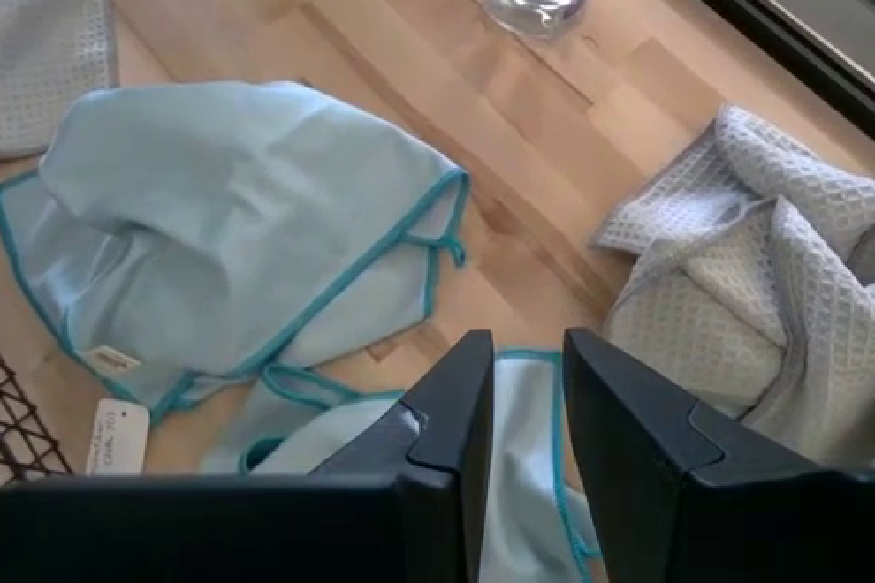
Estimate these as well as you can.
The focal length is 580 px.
Q1. Reading the photo right to left like a line of Arabic text, do you come to the light blue microfiber towel @ x=228, y=221 before or after the photo's centre?
A1. after

Q2. If the light blue microfiber towel @ x=228, y=221 were pushed to the right in the image, would it end up nearer the photo's centre?
A2. yes

Q3. Which direction, right or left, in the camera's frame, would you tell someone to slide the small white tag @ x=119, y=442 so it sits level with the gripper side to side?
A3. right

